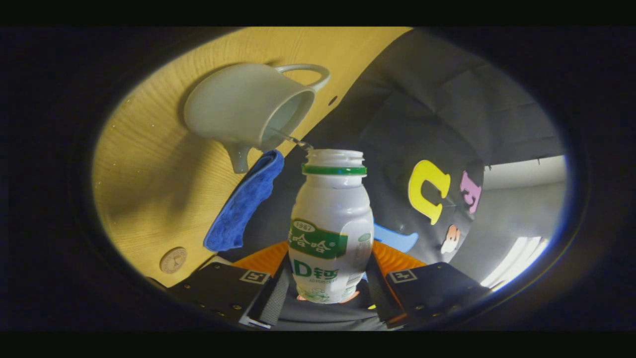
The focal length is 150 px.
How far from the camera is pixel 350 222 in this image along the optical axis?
0.08m

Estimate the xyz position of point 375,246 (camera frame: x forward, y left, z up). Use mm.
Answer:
(118, -51, -56)

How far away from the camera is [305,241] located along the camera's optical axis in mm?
89

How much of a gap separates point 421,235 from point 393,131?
57.7 cm

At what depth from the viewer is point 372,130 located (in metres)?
0.57

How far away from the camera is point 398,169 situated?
1.811 ft

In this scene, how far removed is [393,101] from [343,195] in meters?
0.72

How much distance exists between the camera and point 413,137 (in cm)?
55.2

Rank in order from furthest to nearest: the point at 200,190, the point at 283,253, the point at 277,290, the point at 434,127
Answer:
the point at 434,127 > the point at 200,190 > the point at 283,253 > the point at 277,290

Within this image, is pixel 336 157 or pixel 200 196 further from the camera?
pixel 200 196

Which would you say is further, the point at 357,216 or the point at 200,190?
the point at 200,190

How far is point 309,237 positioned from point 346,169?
0.05 m

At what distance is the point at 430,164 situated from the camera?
1.676 feet

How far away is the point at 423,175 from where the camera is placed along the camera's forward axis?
0.54m

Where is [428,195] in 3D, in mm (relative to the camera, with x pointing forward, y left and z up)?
(559, -519, -25)

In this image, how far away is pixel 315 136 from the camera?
0.54 metres

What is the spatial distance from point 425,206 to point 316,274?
0.69 m
